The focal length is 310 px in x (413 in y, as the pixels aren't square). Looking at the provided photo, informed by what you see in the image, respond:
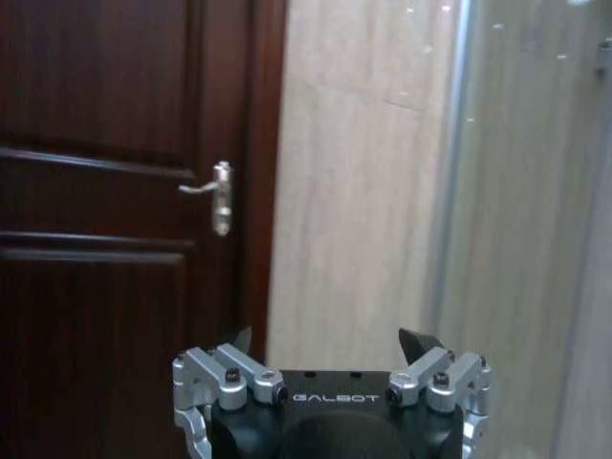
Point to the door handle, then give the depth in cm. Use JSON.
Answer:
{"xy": [216, 197], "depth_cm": 80.5}

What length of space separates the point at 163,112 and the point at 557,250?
1309 mm

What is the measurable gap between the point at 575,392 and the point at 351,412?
1513 mm

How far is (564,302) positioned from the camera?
1130mm

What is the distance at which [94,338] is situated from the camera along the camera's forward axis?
2.496 feet

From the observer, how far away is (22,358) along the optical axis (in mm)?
719

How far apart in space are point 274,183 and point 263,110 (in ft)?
0.421

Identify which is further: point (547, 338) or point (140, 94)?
point (547, 338)

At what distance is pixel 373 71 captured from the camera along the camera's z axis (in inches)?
32.30

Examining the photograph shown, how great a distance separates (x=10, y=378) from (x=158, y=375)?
12.17 inches

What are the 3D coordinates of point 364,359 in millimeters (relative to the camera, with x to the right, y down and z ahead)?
(156, 271, 896)

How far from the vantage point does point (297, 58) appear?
2.477 ft

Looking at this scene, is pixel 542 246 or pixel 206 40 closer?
pixel 206 40

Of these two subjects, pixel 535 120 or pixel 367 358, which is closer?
pixel 367 358

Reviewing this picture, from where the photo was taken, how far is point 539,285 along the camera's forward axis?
108.5cm

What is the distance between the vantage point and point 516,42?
3.061 ft

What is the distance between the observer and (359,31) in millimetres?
797

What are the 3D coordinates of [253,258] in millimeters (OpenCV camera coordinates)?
(-135, 45, 744)
